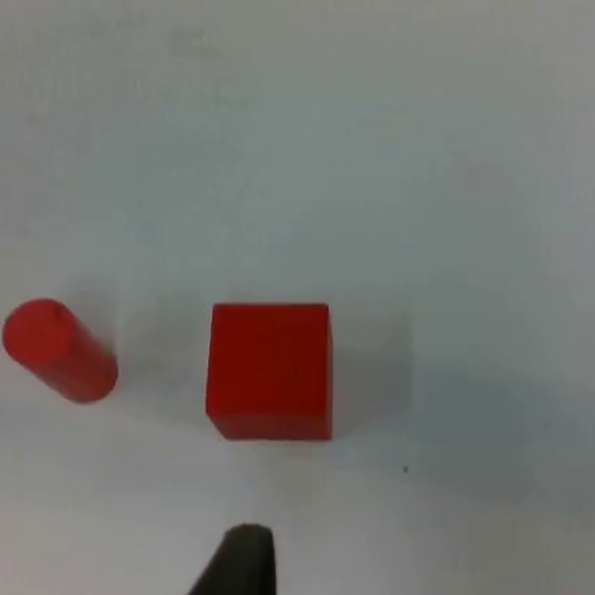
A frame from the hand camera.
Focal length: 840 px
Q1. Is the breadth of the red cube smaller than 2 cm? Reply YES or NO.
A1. NO

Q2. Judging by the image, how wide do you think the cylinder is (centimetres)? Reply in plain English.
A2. My estimate is 3 cm.

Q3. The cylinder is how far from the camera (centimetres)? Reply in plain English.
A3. About 33 cm from the camera.

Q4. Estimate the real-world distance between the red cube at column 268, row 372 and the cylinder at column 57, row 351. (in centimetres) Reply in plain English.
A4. Roughly 8 cm in a straight line.

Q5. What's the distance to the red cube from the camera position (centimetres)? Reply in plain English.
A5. 33 cm.

